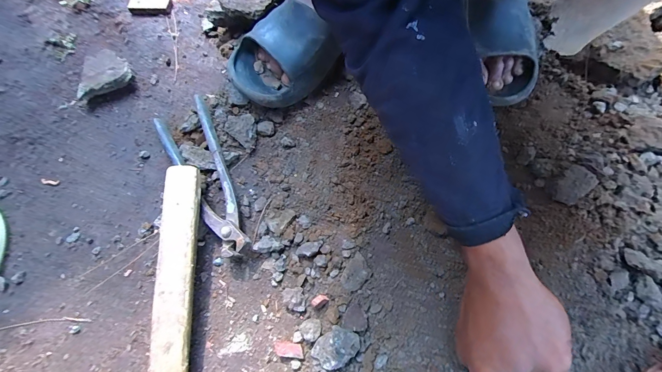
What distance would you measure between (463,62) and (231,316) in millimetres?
317

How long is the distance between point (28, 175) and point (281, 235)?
12.86 inches

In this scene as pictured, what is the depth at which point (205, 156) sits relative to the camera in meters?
0.380

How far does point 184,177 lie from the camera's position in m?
0.337

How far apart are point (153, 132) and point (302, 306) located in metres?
0.301

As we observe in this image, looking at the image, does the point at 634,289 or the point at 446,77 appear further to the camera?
the point at 634,289

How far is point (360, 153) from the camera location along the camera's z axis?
39.2 centimetres

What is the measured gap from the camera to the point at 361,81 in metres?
0.247

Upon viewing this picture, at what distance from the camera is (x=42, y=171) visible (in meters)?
0.387

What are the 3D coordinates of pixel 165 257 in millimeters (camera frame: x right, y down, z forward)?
(-163, 70, 303)

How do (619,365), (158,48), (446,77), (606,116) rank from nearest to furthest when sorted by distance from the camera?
(446,77), (619,365), (606,116), (158,48)

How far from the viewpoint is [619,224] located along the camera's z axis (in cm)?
35.8

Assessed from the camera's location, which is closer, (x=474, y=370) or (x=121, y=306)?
(x=474, y=370)

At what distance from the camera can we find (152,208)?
0.368 metres

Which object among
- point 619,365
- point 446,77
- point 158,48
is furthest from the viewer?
point 158,48

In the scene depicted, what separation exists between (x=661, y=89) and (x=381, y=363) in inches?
19.69

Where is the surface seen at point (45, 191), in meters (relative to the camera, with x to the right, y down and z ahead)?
(-0.346, 0.006, 0.375)

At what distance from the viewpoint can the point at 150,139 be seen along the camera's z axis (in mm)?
407

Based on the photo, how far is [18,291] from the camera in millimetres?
327

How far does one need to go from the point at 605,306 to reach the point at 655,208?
0.473 feet

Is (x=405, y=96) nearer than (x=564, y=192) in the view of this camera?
Yes

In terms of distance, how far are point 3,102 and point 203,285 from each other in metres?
0.390

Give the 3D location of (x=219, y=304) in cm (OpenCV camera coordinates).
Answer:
(-11.7, 12.5, 32.5)
